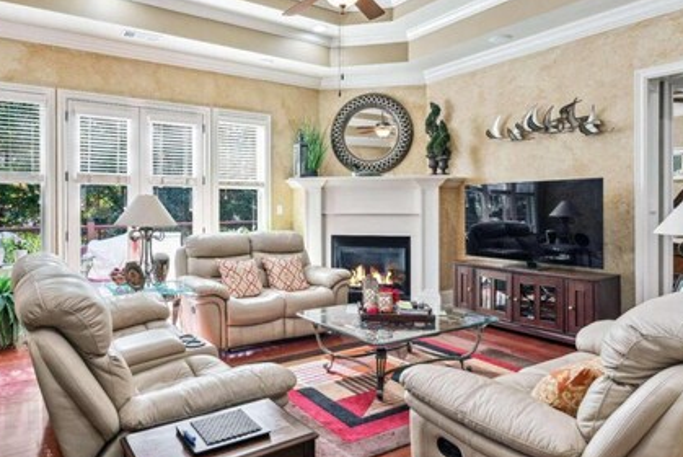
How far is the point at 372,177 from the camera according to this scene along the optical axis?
582cm

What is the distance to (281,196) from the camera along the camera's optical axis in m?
6.30

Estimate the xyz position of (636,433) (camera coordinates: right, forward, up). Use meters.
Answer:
(0.83, 1.52, -0.58)

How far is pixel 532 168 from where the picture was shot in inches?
209

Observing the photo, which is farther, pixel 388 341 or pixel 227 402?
pixel 388 341

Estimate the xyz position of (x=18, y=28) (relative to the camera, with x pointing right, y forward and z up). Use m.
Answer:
(-3.07, 4.19, 1.90)

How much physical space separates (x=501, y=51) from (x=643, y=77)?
4.73ft

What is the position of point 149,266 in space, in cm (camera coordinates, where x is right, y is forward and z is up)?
(-167, 403, -33)

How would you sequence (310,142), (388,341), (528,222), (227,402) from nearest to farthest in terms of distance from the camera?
(227,402), (388,341), (528,222), (310,142)

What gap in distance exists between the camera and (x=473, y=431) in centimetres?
183

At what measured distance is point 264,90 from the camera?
6.03 metres

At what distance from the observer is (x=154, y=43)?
4.83m

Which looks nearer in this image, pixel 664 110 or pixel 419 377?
pixel 419 377

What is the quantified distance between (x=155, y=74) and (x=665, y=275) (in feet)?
17.4

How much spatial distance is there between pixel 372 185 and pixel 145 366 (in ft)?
12.8

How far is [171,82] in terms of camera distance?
525 cm

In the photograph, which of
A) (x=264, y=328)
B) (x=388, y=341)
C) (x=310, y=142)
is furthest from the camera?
(x=310, y=142)

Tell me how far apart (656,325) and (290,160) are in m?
5.19

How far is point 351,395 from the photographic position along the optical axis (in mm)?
3352

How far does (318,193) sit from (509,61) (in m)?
2.59

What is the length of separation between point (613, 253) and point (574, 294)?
23.3 inches

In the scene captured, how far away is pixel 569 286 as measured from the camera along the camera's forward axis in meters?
4.60
